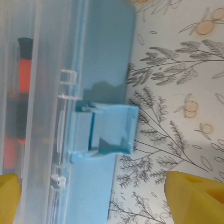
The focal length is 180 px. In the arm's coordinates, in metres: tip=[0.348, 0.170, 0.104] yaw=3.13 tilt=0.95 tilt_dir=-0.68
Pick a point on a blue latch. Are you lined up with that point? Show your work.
Blue latch: pixel (105, 128)
Where the gripper would land if lowered vertically: (170, 158)
Gap right in the image ≈ -0.040 m
Gap up in the image ≈ 0.027 m
Image right, in the arm's axes = (cos(yaw), sin(yaw)) = (cos(3.13), sin(3.13)) = (-1.000, 0.012)
Image up, in the arm's axes = (-sin(yaw), cos(yaw)) = (-0.012, -1.000)
Move = gap right × image right + gap up × image up = -0.040 × (-1.000, 0.012) + 0.027 × (-0.012, -1.000) = (0.040, -0.027) m
Target = tip + move = (0.348, 0.170) + (0.040, -0.027) = (0.388, 0.143) m
Distance to move = √(0.040² + (-0.027)²) = 0.048 m
Lined up (within 0.02 m)? 0.048 ≥ 0.02, so no
